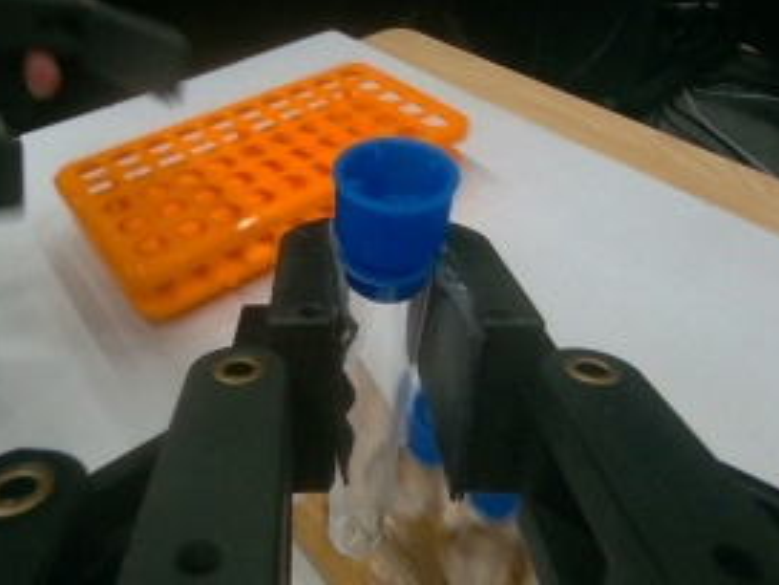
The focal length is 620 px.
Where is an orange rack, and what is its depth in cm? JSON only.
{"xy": [190, 199], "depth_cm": 35.3}
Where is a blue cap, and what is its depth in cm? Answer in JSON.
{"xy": [396, 173], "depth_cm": 7.4}
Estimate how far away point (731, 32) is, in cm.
179.8
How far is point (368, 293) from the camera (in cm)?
7.9
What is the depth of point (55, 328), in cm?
34.6
